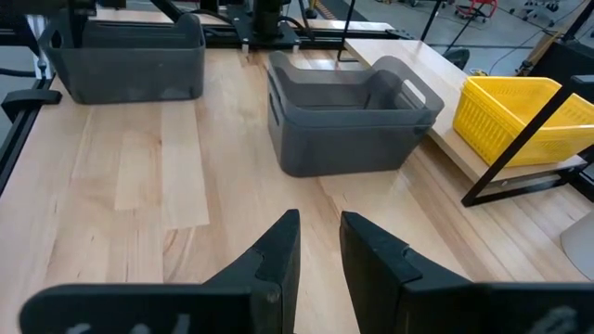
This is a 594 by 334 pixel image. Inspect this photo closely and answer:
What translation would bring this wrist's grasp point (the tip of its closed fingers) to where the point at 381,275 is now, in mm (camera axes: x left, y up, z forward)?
(-10, -6, -39)

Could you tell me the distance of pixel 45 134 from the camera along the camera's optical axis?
1.193 ft

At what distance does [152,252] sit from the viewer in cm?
28.1

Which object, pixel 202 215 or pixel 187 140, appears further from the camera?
pixel 187 140

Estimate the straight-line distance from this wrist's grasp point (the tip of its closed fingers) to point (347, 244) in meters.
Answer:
0.015

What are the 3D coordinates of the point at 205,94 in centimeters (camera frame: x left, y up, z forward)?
(14.3, 11.9, 47.7)

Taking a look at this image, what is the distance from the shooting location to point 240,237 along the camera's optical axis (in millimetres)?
306

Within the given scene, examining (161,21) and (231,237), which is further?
(161,21)

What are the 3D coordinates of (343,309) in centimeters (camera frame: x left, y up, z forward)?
(-4.4, -12.7, 27.1)

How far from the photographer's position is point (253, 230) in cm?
31.5

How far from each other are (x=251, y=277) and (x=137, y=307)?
2.7 centimetres

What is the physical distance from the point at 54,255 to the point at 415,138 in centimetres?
39.5

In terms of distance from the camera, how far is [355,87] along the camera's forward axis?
0.464 m

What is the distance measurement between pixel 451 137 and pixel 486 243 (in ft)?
0.480

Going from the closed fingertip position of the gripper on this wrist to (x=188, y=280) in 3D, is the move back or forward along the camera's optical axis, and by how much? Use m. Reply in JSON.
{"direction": "forward", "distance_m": 0.159}

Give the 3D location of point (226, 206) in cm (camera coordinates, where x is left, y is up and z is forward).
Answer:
(7.6, -4.1, 33.1)

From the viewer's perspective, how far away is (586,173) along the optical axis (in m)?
0.449

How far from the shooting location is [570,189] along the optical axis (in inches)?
17.61

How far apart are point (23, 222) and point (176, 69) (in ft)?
0.814

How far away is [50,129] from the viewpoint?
0.371 metres

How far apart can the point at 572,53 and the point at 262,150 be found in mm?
2194

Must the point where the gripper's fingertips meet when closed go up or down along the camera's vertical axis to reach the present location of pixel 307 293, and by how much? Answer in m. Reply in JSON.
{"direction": "down", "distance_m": 0.096}

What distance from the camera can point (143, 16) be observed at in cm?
61.8

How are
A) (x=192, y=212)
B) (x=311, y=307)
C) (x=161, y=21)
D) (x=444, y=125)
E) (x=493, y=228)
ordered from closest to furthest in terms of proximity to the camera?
(x=311, y=307) → (x=192, y=212) → (x=493, y=228) → (x=444, y=125) → (x=161, y=21)

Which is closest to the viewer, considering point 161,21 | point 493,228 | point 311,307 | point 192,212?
point 311,307

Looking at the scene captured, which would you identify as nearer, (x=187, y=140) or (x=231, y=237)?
(x=231, y=237)

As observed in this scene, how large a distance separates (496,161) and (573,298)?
35.9 cm
